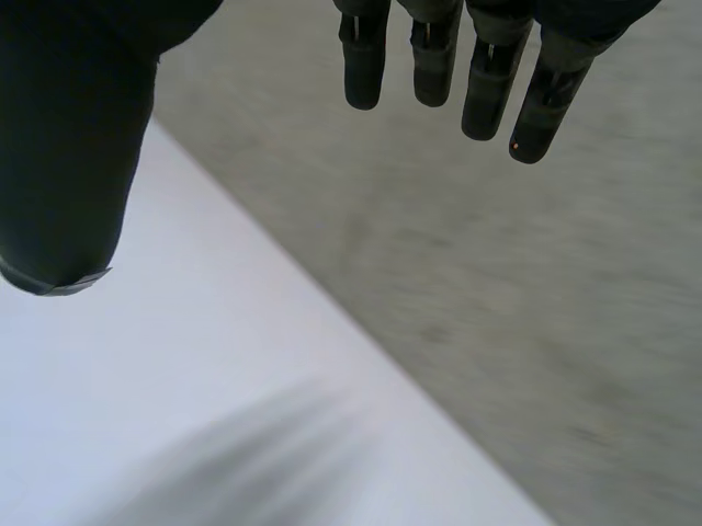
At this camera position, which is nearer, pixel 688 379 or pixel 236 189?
pixel 688 379

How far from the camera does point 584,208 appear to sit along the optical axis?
0.496m

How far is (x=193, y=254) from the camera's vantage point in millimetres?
496

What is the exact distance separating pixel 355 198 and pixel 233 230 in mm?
183

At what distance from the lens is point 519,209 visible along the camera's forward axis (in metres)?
0.528

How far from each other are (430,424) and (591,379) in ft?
0.632

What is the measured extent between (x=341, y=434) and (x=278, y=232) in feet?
1.226

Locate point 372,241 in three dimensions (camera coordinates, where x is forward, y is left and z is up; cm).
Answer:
(61.8, -3.6, 2.5)

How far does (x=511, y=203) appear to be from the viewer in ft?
1.746

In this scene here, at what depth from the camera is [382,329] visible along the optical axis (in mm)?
611

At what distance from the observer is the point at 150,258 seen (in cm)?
43.8

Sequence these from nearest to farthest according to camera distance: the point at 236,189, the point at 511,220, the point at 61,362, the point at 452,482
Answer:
the point at 61,362 → the point at 452,482 → the point at 511,220 → the point at 236,189

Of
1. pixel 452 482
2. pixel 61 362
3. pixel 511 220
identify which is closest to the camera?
pixel 61 362

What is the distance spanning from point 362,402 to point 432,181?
29.9cm

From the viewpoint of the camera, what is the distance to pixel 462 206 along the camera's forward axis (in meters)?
0.560

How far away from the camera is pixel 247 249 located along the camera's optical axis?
0.603 m

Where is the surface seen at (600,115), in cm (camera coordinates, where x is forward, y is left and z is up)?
(48.8, -28.9, 16.4)

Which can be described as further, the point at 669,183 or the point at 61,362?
the point at 669,183

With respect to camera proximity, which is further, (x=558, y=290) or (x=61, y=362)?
(x=558, y=290)

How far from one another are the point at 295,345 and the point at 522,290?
0.281m

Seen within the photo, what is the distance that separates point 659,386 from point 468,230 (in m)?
0.269

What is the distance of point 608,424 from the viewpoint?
486 millimetres

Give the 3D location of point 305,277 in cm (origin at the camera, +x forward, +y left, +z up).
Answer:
(64.9, 6.2, -2.7)
